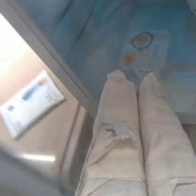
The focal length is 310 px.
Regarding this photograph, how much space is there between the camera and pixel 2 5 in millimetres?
314

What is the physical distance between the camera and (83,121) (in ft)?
1.718

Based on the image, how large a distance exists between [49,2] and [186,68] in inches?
8.42

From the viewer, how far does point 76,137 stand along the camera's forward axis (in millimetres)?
511

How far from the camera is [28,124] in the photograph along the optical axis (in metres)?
0.600

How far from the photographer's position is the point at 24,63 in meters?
0.714

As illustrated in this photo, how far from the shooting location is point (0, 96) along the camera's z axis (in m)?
0.687

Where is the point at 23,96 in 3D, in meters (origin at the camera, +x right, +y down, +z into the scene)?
(-0.152, -0.003, 0.651)

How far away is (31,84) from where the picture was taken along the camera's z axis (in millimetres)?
661

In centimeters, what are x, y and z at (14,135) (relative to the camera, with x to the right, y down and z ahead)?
(-15.7, 7.2, 59.7)

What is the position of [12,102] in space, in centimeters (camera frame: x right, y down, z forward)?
(-17.6, 1.0, 65.4)

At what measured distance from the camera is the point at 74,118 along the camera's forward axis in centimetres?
53.2

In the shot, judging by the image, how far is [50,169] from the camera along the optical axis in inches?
20.92

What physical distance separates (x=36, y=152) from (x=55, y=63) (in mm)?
230

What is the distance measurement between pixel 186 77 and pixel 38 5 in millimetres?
225
